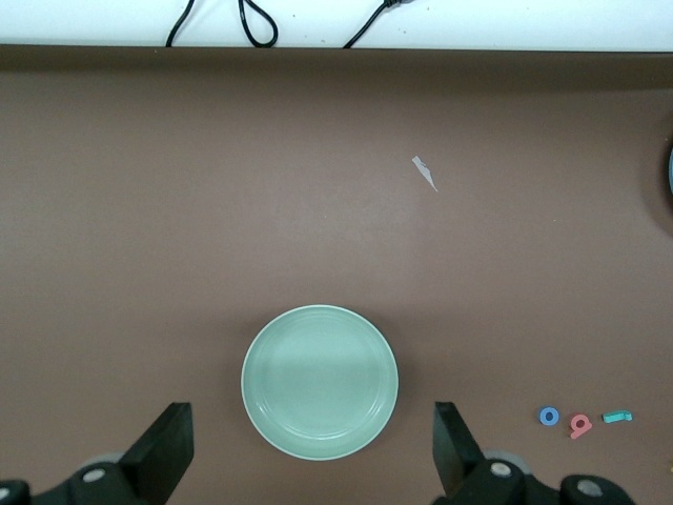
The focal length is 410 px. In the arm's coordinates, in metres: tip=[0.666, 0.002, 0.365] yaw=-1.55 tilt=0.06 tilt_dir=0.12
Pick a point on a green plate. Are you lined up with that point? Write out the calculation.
Green plate: at (319, 378)
Going straight down, the gripper lands at: (334, 295)
Offset right in the picture ~ -0.022 m
Offset up in the picture ~ -0.108 m
Picture right, in the arm's axes = (cos(yaw), sin(yaw)) = (cos(-1.55), sin(-1.55)) = (0.021, -1.000)
Picture up, in the arm's axes = (-sin(yaw), cos(yaw)) = (1.000, 0.021)
Move = offset right * picture right + offset up * picture up = -0.022 * (0.021, -1.000) + (-0.108) * (1.000, 0.021) = (-0.108, 0.020) m
New position = tip + move = (0.666, 0.002) + (-0.108, 0.020) = (0.558, 0.022) m
Distance to move = sqrt((-0.108)**2 + 0.020**2) = 0.110 m
Lined up (within 0.02 m)? 0.110 >= 0.02, so no
